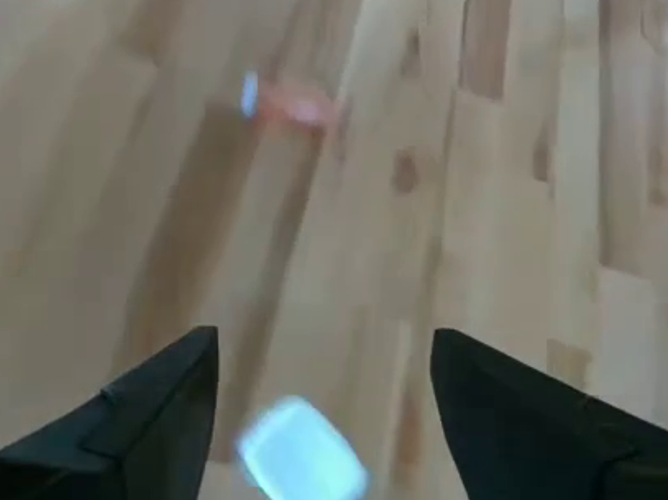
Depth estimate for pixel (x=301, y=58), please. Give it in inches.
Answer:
16.4
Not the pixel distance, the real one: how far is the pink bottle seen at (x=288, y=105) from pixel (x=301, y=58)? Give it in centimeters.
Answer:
4.9
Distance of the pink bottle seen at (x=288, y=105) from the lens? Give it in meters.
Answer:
0.395
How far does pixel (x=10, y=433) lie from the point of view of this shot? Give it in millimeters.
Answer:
264
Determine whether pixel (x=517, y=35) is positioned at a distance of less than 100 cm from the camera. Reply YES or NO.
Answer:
YES
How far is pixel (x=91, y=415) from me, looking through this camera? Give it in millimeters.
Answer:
65
